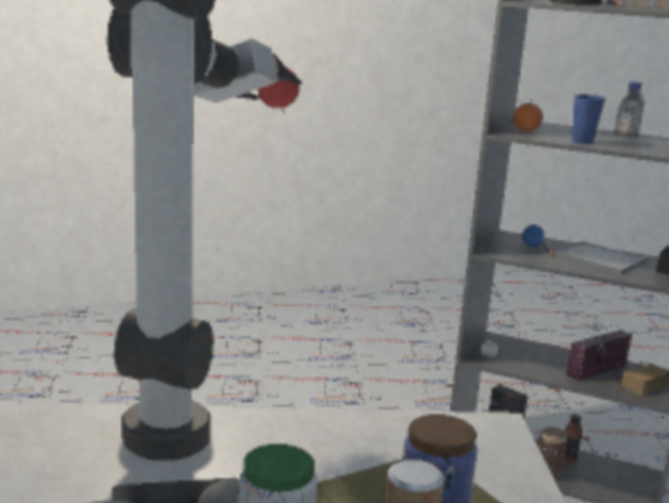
> What's the depth of point column 186, row 328 in this frame? Give it in millimetres. No need to be exact. Use a full sentence.
Point column 186, row 328 has a depth from the camera of 1122 millimeters.
> How long would a straight line from point column 163, row 449 to point column 179, row 289 be? Give it in millimetres. No need to be exact. Use a full sentence.
The direct distance between point column 163, row 449 and point column 179, row 289 works out to 198 millimeters.
> Would you say point column 163, row 449 or point column 234, row 389 is farther from the camera? Use a full sentence.
Of point column 163, row 449 and point column 234, row 389, the more distant from the viewpoint is point column 234, row 389.
> What distance separates point column 412, row 481 from the camera? Give it in millimetres. No need to be exact. Use a full sentence.
From the viewpoint of this photo, point column 412, row 481 is 885 millimeters away.
